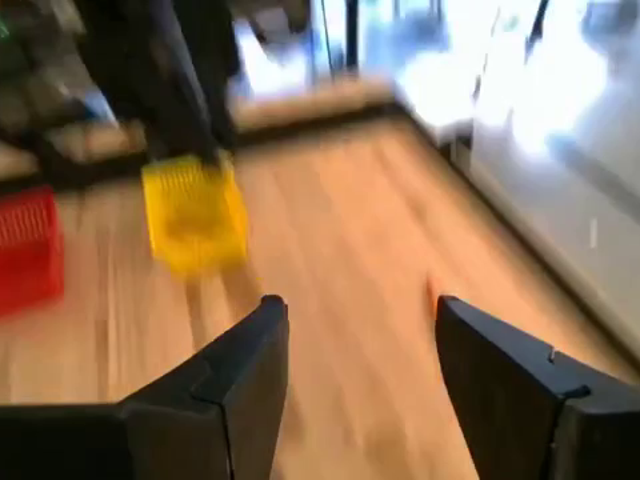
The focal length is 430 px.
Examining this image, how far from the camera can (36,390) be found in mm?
439

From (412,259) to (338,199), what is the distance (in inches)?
5.83

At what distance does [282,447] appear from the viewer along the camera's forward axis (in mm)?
392

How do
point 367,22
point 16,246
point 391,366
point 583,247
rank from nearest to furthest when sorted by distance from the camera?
point 391,366 → point 16,246 → point 583,247 → point 367,22

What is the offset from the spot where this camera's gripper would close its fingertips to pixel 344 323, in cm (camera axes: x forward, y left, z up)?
(37.1, -1.5, -7.4)

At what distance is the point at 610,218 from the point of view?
1.818 metres

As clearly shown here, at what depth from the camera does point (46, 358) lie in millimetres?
464

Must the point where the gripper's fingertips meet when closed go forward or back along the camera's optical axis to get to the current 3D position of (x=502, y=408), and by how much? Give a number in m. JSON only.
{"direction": "back", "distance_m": 0.035}

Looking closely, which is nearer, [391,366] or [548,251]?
[391,366]

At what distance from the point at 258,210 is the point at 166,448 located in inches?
22.91

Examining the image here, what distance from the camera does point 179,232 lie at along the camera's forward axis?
573 mm

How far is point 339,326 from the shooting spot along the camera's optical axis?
47.9 cm

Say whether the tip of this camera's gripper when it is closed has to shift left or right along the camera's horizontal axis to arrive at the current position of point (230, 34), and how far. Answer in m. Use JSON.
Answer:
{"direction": "left", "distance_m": 0.063}

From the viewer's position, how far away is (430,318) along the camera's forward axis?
0.481 m

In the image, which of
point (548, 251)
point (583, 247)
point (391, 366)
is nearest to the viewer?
point (391, 366)

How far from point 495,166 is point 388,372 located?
6.200 ft

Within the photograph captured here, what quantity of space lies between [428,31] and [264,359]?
3555mm

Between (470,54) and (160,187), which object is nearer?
(160,187)

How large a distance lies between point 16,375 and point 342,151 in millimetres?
519

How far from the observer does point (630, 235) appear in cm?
174.3

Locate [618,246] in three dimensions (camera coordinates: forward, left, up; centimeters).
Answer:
(170.5, -120.1, -2.5)

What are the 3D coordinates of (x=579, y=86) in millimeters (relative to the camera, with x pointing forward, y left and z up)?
(2586, -1584, 940)

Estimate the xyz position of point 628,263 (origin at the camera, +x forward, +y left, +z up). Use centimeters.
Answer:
(164.5, -120.2, -9.1)

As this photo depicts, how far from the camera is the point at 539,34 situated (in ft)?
10.134

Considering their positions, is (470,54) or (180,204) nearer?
(180,204)

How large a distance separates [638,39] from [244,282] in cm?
371.2

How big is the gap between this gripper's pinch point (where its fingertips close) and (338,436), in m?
0.331
